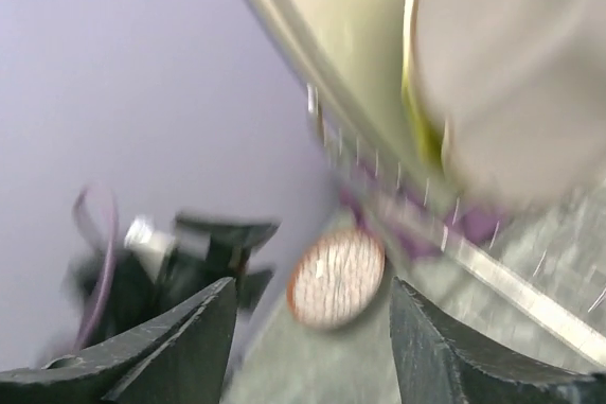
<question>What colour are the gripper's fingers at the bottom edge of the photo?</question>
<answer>Dark grey or black</answer>
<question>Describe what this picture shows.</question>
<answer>A robot gripper's view of a blurry scene with an oval object with a brown rim and pale middle on a mottled surface, black items to the left, and large pale objects at the upper right.</answer>
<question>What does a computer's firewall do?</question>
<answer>It monitors network traffic and blocks connections that its rules don't allow.</answer>
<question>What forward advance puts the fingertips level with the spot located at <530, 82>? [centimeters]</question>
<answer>~13.1 cm</answer>
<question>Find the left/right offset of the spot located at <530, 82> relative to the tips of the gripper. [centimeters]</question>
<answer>11.7 cm right</answer>
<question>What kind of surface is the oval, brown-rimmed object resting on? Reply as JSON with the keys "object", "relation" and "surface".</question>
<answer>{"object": "oval brown-rimmed object", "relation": "on", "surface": "mottled grey-green surface"}</answer>
